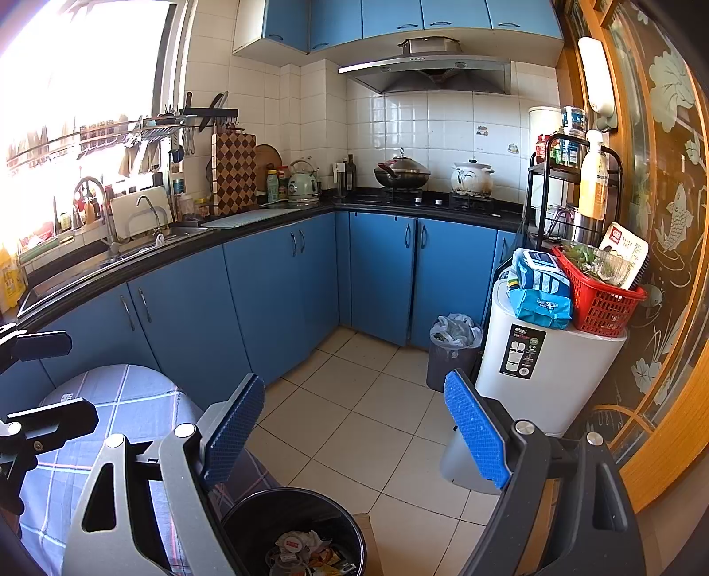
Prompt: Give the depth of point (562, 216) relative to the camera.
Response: 0.58 m

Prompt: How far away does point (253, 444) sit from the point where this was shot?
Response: 0.95 m

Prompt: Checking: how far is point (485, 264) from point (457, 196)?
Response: 0.42 m

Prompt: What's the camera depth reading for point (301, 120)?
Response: 1.52 m

